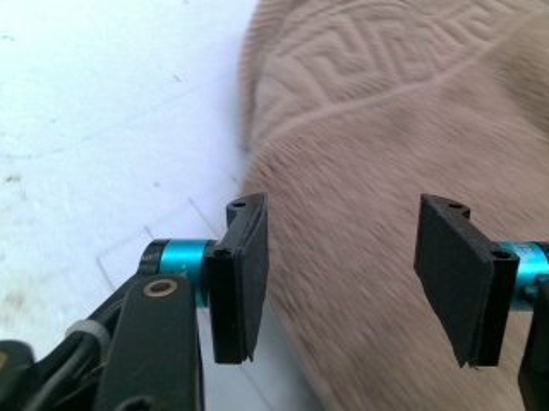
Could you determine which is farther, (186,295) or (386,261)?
(386,261)

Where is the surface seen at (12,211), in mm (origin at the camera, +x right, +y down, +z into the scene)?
(-99, 2, 150)

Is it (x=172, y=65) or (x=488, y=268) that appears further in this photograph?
(x=172, y=65)

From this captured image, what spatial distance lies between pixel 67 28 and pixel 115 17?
0.026 meters

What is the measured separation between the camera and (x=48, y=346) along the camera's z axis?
4.83 inches

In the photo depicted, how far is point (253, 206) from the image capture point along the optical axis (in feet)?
0.318

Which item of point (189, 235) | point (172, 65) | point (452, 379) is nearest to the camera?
point (452, 379)

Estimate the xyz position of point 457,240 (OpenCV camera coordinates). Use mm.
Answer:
(40, 8, 79)

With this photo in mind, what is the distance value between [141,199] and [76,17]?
136 mm

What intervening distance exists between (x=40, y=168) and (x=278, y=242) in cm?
10.6

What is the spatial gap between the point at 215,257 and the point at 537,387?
6.4 centimetres

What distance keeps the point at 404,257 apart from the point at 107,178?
4.75 inches

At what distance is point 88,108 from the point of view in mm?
179

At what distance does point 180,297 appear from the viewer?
69 millimetres

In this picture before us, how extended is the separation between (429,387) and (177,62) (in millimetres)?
186

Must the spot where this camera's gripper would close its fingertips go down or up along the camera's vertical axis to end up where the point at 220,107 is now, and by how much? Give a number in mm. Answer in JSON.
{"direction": "up", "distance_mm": 55}

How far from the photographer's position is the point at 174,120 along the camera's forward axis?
0.576 feet

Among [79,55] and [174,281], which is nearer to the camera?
[174,281]

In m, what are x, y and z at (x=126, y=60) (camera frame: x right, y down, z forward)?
(-0.076, -0.075, 0.199)

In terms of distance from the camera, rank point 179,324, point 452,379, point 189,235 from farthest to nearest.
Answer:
point 189,235, point 452,379, point 179,324

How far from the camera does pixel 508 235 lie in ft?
0.445

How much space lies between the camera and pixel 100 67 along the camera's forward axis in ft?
0.640

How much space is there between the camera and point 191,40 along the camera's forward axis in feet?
0.683

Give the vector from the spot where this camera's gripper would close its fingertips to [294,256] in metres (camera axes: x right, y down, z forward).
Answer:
(-0.013, 0.009, 0.011)

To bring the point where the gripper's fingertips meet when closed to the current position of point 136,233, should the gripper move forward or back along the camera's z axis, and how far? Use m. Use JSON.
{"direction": "forward", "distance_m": 0.032}

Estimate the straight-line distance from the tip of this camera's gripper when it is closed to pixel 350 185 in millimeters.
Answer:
43

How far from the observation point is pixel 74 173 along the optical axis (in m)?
0.159
